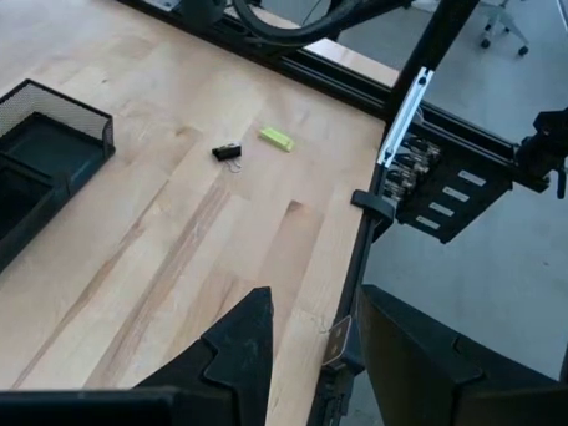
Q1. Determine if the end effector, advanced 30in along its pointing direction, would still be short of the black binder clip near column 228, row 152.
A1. no

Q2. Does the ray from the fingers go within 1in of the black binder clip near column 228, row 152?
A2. no

